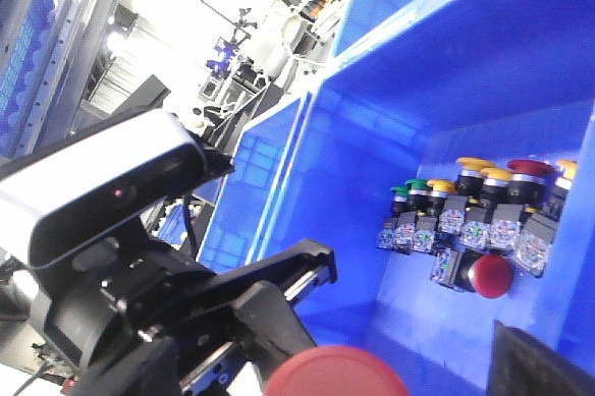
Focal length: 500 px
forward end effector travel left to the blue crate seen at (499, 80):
352 millimeters
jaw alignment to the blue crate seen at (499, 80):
145 millimeters to the right, 41 millimeters up
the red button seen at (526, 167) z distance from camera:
414 millimeters
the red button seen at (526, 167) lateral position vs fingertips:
161 millimeters to the right
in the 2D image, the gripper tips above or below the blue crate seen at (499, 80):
below
